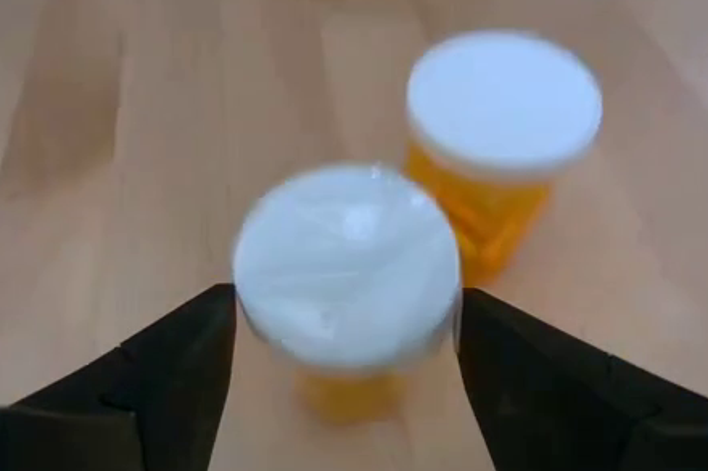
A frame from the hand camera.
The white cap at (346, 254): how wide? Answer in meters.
Close to 0.042 meters.

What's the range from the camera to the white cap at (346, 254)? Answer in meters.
That's 0.099 meters.

